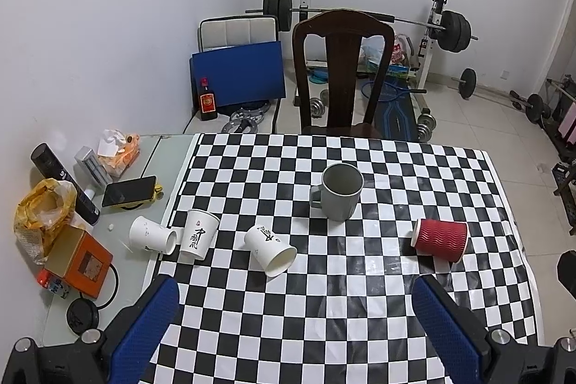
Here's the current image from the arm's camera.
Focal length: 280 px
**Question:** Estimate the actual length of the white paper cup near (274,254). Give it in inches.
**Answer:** Around 4.1 inches.

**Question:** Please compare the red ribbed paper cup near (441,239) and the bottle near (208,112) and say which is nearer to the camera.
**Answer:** The red ribbed paper cup.

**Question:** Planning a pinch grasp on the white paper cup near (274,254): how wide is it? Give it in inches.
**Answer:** Around 2.2 inches.

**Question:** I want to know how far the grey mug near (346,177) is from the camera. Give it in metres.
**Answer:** Around 0.579 metres.

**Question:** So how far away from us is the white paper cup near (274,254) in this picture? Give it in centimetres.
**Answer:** Around 48.5 centimetres.

